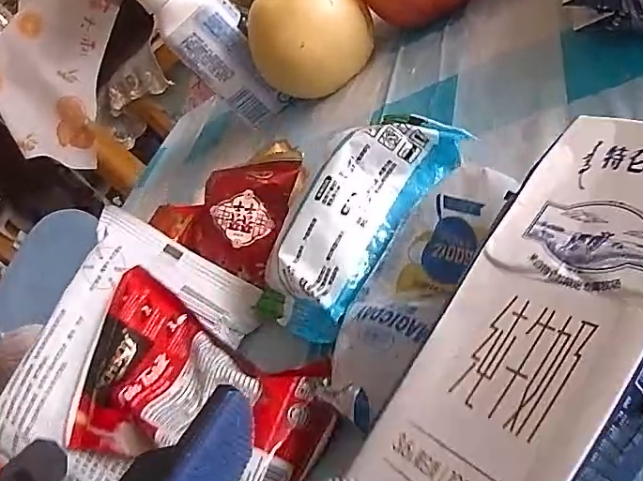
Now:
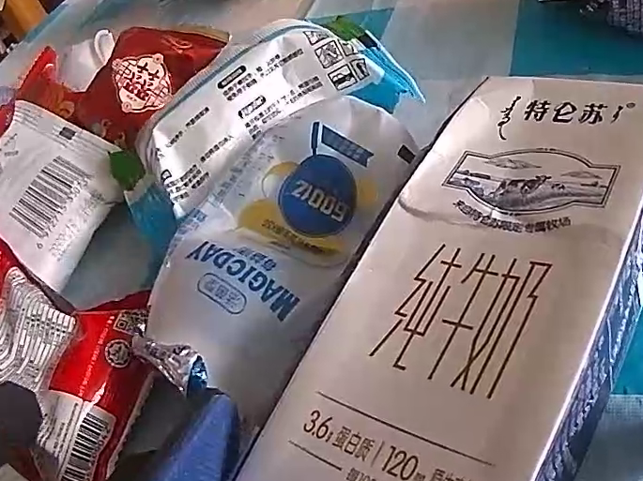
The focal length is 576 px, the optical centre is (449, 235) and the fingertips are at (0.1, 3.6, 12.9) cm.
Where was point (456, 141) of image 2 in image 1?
[539, 190]
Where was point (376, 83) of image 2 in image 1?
[437, 145]
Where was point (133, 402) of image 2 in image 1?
[312, 450]
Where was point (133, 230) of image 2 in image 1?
[293, 337]
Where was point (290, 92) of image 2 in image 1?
[374, 181]
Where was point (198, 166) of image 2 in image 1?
[327, 265]
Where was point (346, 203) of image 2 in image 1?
[471, 251]
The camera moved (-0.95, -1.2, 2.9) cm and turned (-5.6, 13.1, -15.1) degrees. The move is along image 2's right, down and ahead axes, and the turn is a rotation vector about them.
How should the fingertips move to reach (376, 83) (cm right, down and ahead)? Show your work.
In image 1: (437, 145)
Lens distortion: too large to triangulate
Depth ≈ 17.3 cm
Right of the camera ≈ -2.3 cm
Down from the camera ≈ -4.7 cm
Offset = (right, down, depth) - fingertips = (-2.3, -4.7, 17.3) - (0.1, 3.6, 12.9) = (-2.4, -8.3, 4.4) cm
Is that point where the fingertips would close? no
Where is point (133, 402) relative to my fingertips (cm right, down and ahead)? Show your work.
In image 1: (312, 450)
Lens distortion: too large to triangulate
Depth ≈ 13.5 cm
Right of the camera ≈ -8.6 cm
Down from the camera ≈ 4.6 cm
Offset = (right, down, depth) - fingertips = (-8.6, 4.6, 13.5) - (0.1, 3.6, 12.9) = (-8.7, 1.0, 0.6) cm
Is that point where the fingertips would close? no
